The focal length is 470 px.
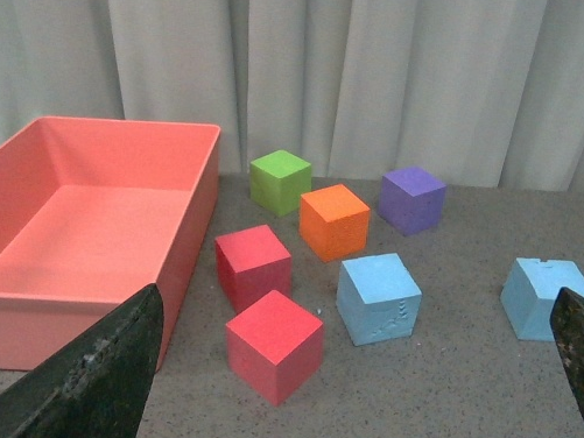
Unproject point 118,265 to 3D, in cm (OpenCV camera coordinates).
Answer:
(-19.6, 5.2, 53.3)

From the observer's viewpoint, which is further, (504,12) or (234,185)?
(234,185)

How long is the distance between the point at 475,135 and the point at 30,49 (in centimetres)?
62.0

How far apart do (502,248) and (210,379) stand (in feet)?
1.307

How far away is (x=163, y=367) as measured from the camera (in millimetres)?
420

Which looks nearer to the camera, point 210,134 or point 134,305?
point 134,305

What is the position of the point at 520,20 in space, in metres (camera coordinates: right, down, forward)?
(0.288, -0.250, 0.570)

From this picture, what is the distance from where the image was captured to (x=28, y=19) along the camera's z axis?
0.603m

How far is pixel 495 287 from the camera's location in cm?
52.3

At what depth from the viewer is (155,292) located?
0.323 feet

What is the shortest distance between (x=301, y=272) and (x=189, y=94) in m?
0.310

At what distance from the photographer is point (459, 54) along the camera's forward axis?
0.601 meters

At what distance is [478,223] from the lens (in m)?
0.633

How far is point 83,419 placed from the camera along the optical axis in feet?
0.236

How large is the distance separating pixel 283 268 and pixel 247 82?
31.4 cm

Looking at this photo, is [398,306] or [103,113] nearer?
[398,306]

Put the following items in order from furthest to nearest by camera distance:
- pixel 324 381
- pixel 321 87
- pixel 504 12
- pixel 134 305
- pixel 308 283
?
pixel 321 87 > pixel 504 12 > pixel 308 283 > pixel 324 381 > pixel 134 305

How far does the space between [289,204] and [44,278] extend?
0.301 meters

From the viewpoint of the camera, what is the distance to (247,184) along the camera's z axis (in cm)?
69.7

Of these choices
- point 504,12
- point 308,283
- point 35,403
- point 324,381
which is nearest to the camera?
point 35,403

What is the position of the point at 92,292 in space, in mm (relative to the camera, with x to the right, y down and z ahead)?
(-209, 78, 495)

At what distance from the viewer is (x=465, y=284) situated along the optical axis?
0.525 m

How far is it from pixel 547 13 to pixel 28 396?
2.312 feet
